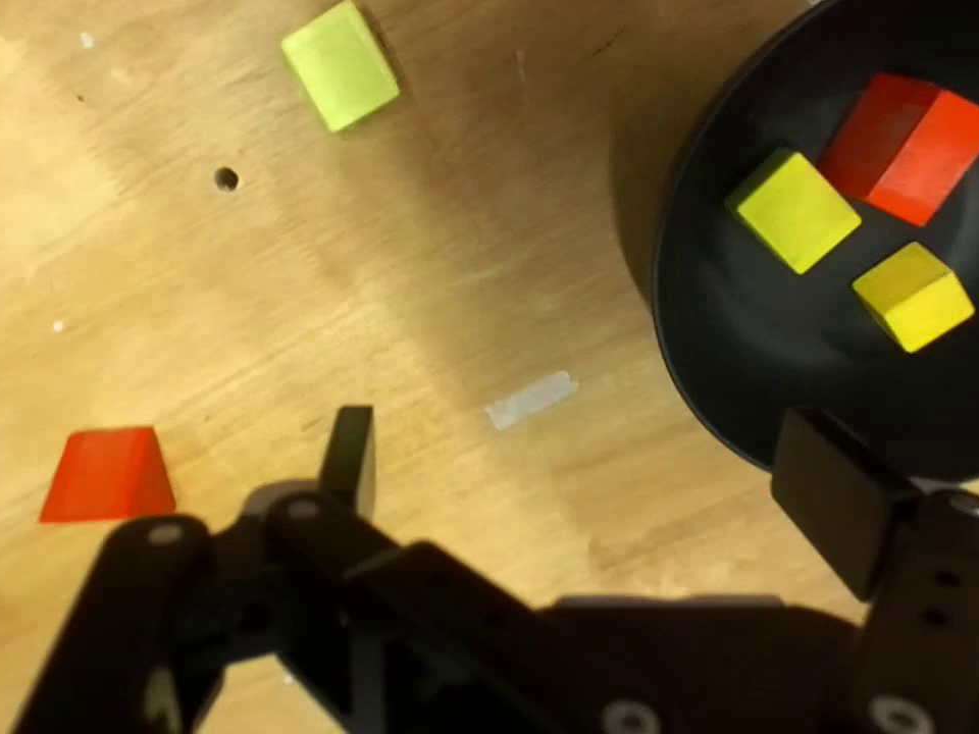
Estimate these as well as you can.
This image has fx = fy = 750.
### What does the lime-yellow block located at column 796, row 215 measure across?
1.5 inches

### Estimate how far the deeper yellow block located at column 914, row 301 lies from the lime-yellow block located at column 796, row 215 in the physical scene.
2.3 inches

### What's the distance to the deeper yellow block located at column 914, row 301 from the camera position?
11.0 inches

### What depth would a depth sensor at the camera report for the lime-yellow block located at column 796, row 215?
10.6 inches

